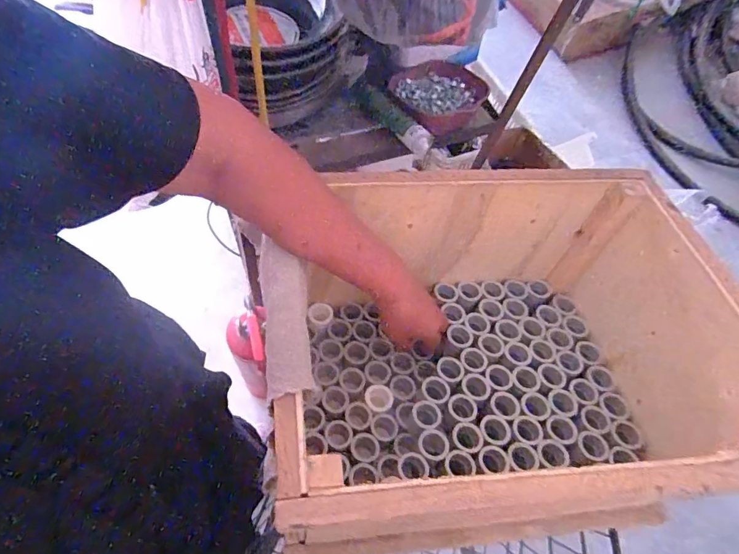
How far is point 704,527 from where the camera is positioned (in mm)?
1416

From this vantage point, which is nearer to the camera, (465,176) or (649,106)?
(465,176)

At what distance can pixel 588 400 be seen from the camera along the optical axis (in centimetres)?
54.1

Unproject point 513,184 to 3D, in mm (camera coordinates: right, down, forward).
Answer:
(150, -98, 494)

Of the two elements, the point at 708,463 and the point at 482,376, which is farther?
the point at 482,376

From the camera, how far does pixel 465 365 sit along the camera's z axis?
54.5 centimetres

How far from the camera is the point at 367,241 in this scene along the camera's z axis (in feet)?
1.37

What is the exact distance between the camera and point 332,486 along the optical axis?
280mm

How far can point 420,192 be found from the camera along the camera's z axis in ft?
1.56

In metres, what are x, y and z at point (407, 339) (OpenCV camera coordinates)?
(0.047, 0.081, 0.588)

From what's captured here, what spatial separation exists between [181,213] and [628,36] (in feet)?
7.21

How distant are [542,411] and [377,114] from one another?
702mm

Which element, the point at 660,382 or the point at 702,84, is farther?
the point at 702,84

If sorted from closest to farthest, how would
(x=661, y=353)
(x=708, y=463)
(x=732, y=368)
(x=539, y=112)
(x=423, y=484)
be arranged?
(x=423, y=484) < (x=708, y=463) < (x=732, y=368) < (x=661, y=353) < (x=539, y=112)

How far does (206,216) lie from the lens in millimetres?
1361

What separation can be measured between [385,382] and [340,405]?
63 millimetres

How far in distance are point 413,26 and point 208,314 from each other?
3.786 feet

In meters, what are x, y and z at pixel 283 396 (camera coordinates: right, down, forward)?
(-0.061, 0.083, 0.308)

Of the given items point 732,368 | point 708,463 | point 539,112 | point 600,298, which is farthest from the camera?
point 539,112

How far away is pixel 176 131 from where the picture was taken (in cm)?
26.3

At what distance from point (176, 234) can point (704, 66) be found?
7.873ft

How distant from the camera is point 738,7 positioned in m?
2.19

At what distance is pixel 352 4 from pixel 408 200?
19.9 centimetres
